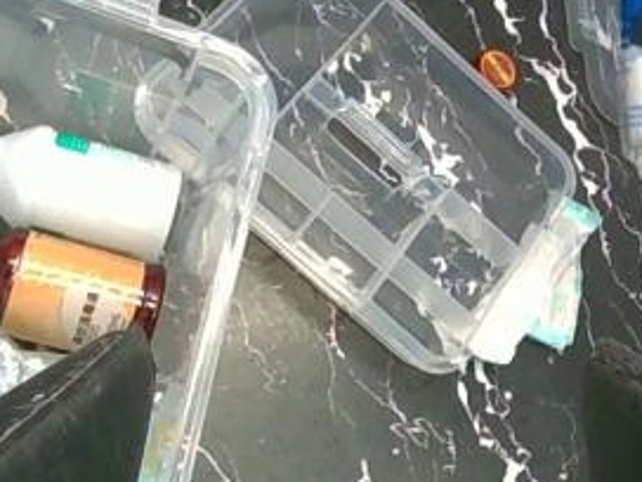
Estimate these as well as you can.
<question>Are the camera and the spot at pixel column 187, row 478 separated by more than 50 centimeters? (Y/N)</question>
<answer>N</answer>
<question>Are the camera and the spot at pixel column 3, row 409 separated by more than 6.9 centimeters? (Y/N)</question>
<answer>Y</answer>
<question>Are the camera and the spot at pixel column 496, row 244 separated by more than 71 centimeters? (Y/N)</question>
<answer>N</answer>
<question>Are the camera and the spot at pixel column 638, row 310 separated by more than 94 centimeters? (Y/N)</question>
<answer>N</answer>
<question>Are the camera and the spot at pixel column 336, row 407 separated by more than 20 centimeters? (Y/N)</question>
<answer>Y</answer>
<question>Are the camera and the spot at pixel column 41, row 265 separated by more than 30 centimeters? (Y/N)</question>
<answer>Y</answer>
